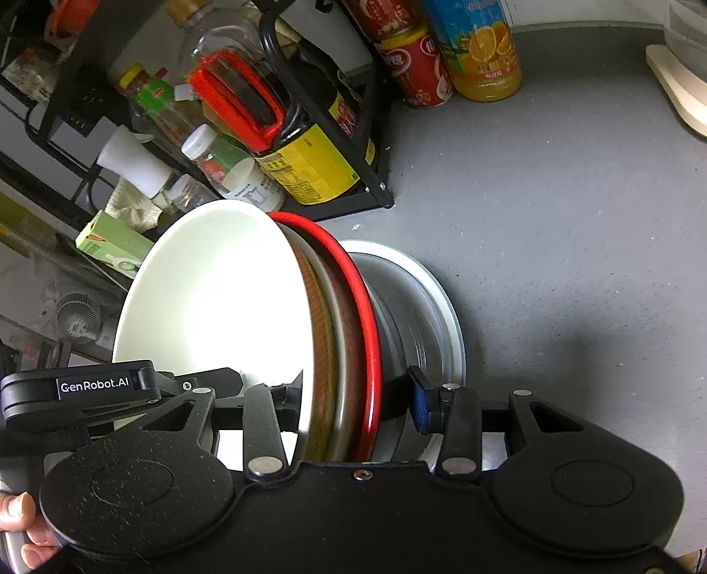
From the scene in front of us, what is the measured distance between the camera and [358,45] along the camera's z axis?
1.061 ft

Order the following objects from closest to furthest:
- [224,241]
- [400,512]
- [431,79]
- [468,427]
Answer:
[400,512] < [468,427] < [224,241] < [431,79]

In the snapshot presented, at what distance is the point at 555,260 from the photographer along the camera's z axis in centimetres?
21.1

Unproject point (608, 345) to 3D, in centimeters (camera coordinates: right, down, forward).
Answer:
(16.4, 3.6, 17.2)

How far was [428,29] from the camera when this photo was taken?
251 millimetres

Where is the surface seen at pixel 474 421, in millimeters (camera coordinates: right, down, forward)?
(28, 32, 74)

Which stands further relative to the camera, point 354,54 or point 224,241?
point 354,54

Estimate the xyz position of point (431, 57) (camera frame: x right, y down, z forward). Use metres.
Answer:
(0.072, -0.248, 0.275)

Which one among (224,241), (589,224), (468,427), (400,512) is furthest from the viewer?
(589,224)

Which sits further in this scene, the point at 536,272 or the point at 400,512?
the point at 536,272

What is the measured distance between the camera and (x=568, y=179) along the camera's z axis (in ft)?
0.739

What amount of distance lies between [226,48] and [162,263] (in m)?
0.168

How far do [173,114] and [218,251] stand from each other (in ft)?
0.848

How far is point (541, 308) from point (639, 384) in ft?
0.302

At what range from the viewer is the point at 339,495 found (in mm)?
50

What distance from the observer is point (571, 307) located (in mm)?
195

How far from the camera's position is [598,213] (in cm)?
20.4

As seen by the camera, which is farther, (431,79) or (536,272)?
(431,79)

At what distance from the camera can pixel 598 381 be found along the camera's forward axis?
168 mm

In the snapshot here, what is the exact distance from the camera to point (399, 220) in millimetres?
291

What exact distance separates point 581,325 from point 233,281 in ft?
0.723

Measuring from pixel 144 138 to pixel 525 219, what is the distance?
17.20 inches

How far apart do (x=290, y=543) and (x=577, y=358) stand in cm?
20.9
